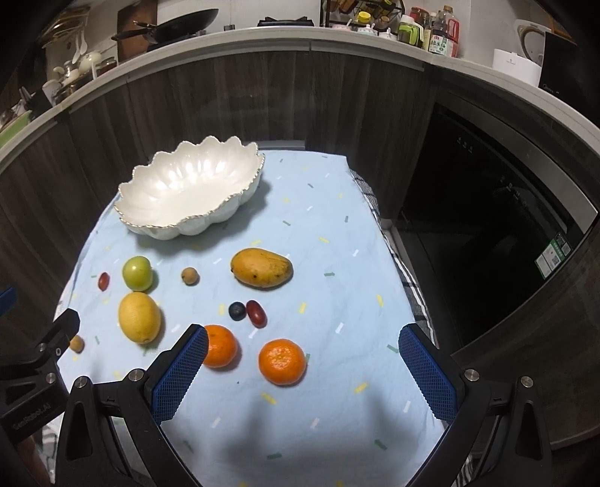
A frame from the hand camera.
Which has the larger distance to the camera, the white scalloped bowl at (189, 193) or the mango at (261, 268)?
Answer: I'd go with the white scalloped bowl.
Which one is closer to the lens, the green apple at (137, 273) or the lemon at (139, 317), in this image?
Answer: That's the lemon.
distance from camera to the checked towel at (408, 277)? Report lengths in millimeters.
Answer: The checked towel at (408, 277) sits about 302 millimeters away.
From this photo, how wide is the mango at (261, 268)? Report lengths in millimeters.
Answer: I'd say 48 millimeters.
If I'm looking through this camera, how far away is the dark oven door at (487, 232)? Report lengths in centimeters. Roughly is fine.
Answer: Around 42 centimeters.
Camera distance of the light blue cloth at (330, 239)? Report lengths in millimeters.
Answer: The camera is 333 millimeters from the light blue cloth at (330, 239).
